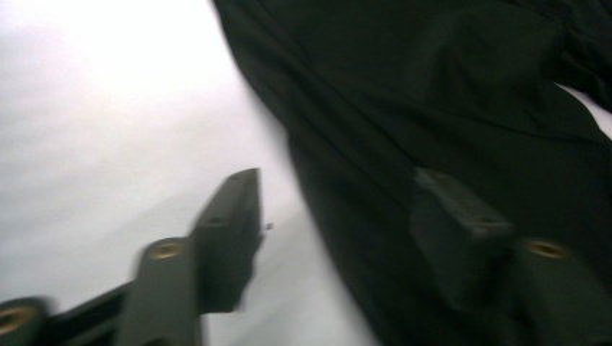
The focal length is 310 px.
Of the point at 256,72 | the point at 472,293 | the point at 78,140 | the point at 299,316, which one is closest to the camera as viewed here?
the point at 472,293

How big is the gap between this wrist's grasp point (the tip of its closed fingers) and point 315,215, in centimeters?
1.8

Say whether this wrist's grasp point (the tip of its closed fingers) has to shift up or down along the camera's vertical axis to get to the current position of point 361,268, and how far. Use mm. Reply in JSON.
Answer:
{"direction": "down", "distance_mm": 25}

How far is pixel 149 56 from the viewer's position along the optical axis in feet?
0.578

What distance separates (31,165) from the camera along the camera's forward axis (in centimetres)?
13.7

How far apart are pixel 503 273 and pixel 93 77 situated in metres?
0.198

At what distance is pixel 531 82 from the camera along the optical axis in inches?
7.19

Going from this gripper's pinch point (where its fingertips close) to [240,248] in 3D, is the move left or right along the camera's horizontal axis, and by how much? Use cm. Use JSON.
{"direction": "left", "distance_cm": 2.6}

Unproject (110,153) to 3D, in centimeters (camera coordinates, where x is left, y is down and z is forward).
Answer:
(9.1, -0.9, 14.4)

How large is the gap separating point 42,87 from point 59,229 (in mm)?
83

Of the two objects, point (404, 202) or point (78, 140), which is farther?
point (78, 140)

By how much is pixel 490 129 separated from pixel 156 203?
0.171m

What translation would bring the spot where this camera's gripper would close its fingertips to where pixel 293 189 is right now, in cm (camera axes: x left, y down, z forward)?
(1.5, 0.0, 2.9)

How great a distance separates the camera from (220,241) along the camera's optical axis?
69 millimetres

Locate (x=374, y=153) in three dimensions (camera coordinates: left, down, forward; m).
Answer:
(-0.030, -0.009, 0.139)

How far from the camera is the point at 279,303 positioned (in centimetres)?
12.1

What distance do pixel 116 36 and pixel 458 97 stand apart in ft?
0.652

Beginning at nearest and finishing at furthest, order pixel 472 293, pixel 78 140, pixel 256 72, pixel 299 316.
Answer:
pixel 472 293
pixel 299 316
pixel 78 140
pixel 256 72

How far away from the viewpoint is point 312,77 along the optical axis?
166mm

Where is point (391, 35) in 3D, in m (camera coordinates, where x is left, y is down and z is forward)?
(-0.052, -0.085, 0.191)

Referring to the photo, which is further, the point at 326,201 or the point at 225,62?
the point at 225,62

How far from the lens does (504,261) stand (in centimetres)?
6.9

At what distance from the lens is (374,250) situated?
0.110 m

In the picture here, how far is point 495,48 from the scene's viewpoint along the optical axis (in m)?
0.195

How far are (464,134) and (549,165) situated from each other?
4.7 cm

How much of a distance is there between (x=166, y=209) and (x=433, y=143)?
0.425ft

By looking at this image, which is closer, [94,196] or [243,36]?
[94,196]
